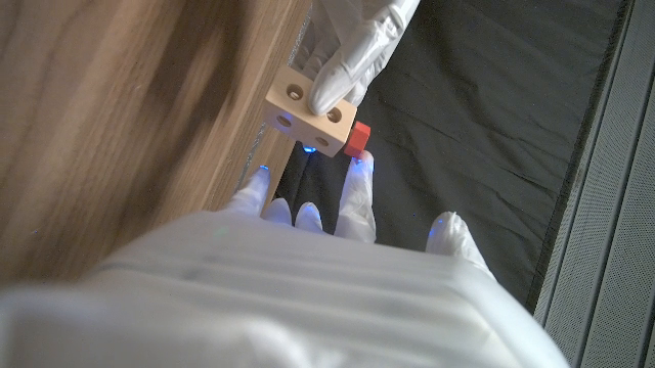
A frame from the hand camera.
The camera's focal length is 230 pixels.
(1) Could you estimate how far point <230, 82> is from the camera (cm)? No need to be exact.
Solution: 26
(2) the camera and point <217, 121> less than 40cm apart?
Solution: yes
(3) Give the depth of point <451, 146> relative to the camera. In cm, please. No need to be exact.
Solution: 67
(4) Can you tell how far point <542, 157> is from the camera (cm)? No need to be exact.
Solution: 69
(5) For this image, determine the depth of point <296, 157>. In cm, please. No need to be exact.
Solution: 64
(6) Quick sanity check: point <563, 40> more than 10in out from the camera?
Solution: yes
